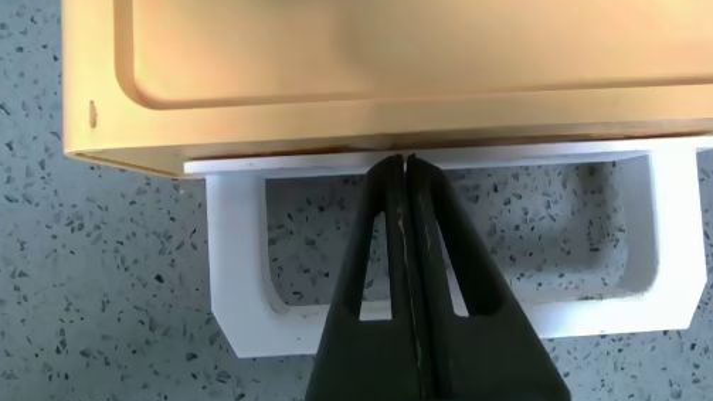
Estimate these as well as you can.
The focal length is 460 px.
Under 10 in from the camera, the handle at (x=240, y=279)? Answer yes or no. yes
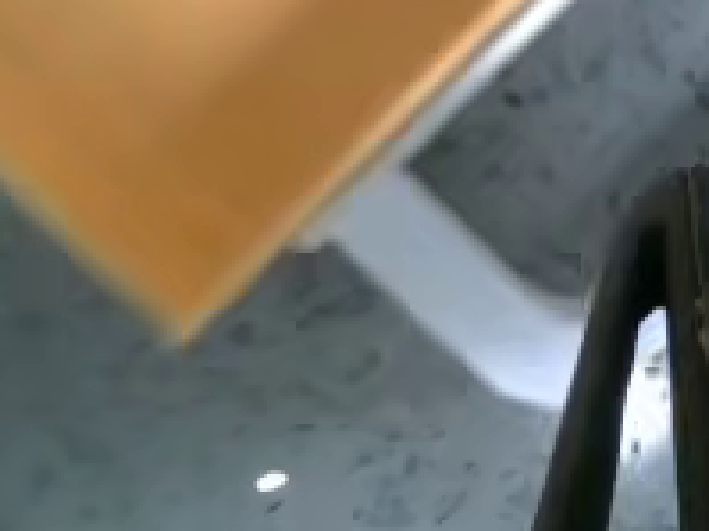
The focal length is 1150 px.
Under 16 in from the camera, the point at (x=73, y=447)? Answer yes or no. yes
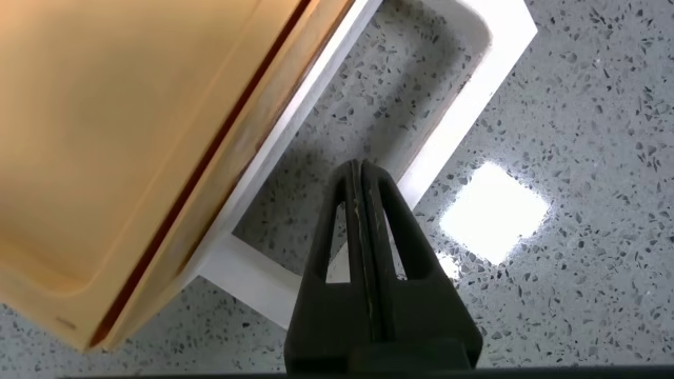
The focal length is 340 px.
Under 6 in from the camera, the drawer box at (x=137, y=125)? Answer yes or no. yes
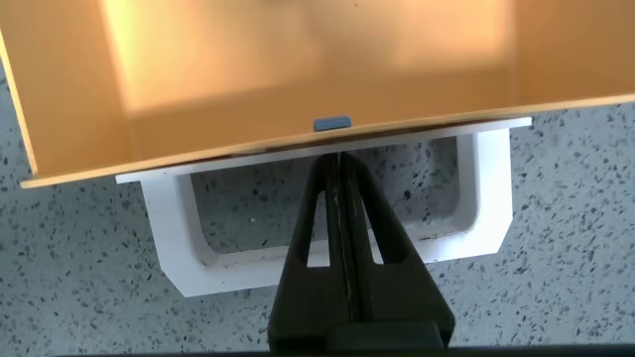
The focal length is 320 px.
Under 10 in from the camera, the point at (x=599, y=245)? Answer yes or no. yes
